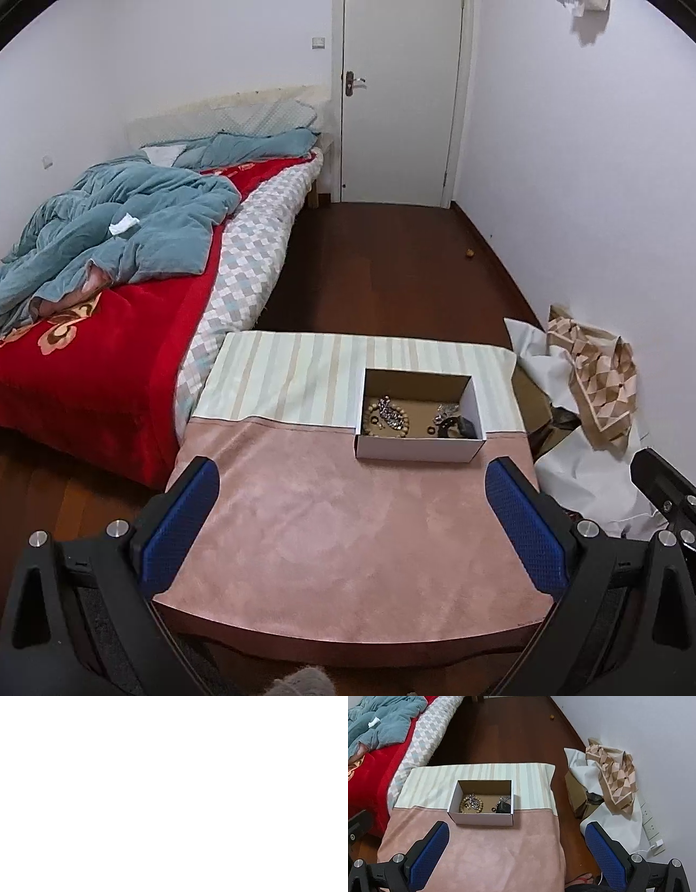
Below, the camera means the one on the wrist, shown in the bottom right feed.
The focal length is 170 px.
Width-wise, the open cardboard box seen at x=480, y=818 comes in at 14 cm.
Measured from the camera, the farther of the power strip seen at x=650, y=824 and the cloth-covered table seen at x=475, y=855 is the power strip.
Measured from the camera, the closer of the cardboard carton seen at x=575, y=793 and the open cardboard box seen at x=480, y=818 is the open cardboard box.
